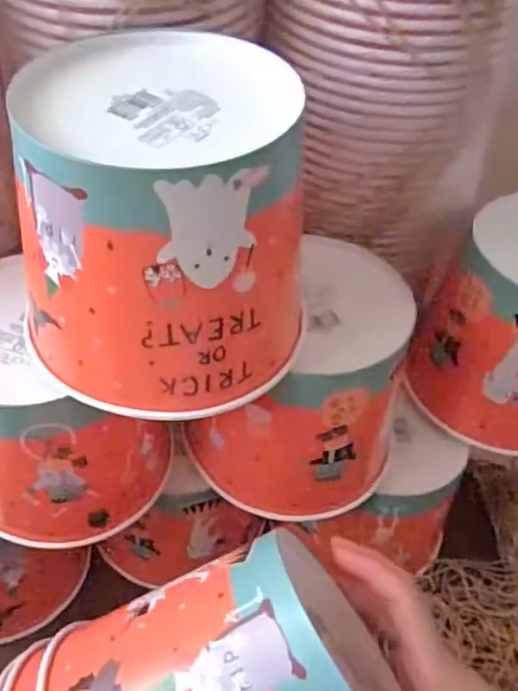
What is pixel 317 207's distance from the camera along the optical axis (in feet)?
1.493

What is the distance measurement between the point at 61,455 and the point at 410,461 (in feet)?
0.896

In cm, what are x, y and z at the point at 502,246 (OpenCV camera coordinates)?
(16.7, -6.6, 46.4)

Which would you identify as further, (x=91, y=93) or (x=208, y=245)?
(x=91, y=93)

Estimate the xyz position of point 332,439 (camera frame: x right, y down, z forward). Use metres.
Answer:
(0.045, 0.060, 0.402)

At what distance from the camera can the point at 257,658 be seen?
10.35 inches

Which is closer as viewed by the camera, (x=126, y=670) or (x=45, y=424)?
(x=126, y=670)

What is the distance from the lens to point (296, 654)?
26.0 cm

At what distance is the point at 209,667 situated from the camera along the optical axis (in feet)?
0.877

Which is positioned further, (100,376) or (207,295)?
(100,376)

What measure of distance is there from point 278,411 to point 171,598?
12.9 centimetres

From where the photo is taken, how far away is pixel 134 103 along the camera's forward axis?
0.304m

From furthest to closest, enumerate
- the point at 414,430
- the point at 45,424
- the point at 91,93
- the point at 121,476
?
the point at 414,430 > the point at 121,476 > the point at 45,424 > the point at 91,93

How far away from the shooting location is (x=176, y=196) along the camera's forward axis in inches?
10.09

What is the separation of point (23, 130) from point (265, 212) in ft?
0.350

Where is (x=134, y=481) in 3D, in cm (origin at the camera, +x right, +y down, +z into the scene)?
(-8.5, 9.3, 42.1)

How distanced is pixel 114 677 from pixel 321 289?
26.7 cm

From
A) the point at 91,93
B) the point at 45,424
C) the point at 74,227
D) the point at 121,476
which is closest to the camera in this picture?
the point at 74,227

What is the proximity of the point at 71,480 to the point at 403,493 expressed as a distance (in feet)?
0.815

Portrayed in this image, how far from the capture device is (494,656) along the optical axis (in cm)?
51.2

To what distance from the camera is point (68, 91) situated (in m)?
0.300

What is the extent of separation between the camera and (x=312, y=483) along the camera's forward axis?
43.0 cm

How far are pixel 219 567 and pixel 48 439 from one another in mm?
124
